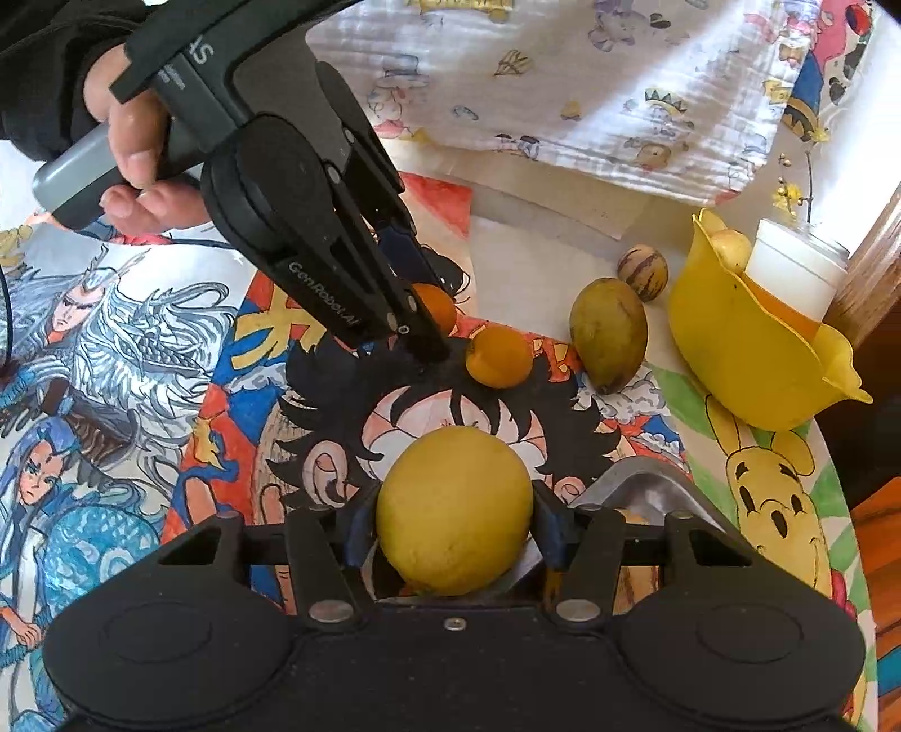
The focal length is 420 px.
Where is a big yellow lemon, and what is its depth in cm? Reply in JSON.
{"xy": [454, 510], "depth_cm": 10.7}
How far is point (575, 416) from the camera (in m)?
0.235
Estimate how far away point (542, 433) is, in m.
0.218
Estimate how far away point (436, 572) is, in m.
0.105
